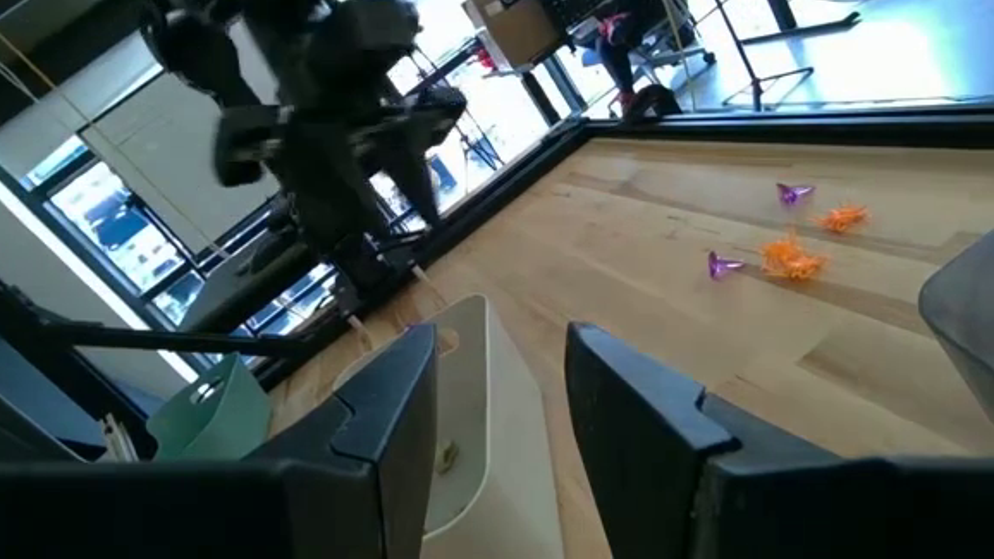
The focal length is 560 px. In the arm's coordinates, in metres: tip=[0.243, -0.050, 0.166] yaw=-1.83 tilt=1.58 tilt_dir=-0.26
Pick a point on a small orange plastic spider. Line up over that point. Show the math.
Small orange plastic spider: pixel (848, 215)
Where the gripper would land: below the picture
Gap right in the picture: about 0.172 m
Gap up in the picture: about 0.242 m
Picture right, in the arm's axes = (cos(yaw), sin(yaw)) = (cos(-1.83), sin(-1.83)) = (-0.256, -0.967)
Picture up, in the arm's axes = (-sin(yaw), cos(yaw)) = (0.967, -0.256)
Move = gap right * picture right + gap up * picture up = 0.172 * (-0.256, -0.967) + 0.242 * (0.967, -0.256) = (0.190, -0.228) m
Goal = tip + move = (0.243, -0.050) + (0.190, -0.228) = (0.433, -0.278) m
Length of the move = sqrt(0.190^2 + (-0.228)^2) = 0.297 m
Lined up already (within 0.02 m)? 0.297 >= 0.02, so no
